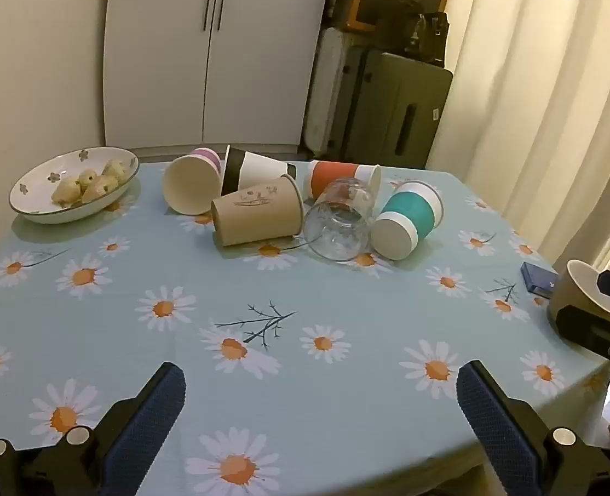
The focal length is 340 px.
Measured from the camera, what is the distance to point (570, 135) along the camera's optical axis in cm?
72.8

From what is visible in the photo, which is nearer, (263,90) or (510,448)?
(510,448)

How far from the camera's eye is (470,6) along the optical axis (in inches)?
38.60

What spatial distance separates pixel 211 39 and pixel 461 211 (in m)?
1.34

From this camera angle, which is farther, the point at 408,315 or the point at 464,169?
the point at 464,169

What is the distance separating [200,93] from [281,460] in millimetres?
1573

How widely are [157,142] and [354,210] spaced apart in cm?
143.6

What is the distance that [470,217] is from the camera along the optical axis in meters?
0.52

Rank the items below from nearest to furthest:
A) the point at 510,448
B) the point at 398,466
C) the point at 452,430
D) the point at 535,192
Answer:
the point at 510,448 → the point at 398,466 → the point at 452,430 → the point at 535,192

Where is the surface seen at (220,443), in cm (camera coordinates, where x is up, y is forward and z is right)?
(-12.7, 19.1, -5.8)

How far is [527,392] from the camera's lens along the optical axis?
0.25m

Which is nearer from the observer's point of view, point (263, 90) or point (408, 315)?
point (408, 315)

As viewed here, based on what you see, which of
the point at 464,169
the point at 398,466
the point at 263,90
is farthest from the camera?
the point at 263,90

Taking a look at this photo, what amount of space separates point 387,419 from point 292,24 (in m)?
1.60

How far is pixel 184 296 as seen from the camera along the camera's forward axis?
0.29m

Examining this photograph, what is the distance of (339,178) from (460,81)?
1080 millimetres

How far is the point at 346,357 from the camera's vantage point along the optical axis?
0.871 ft

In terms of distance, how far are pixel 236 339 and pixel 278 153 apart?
1.54 metres

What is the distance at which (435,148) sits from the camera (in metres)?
1.30

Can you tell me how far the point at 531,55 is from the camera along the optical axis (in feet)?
2.60

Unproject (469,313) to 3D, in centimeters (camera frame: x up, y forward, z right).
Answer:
(-6.9, 32.8, 17.6)

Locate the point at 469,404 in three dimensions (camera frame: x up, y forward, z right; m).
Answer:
(-0.050, 0.091, 0.052)

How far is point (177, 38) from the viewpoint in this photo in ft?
4.02
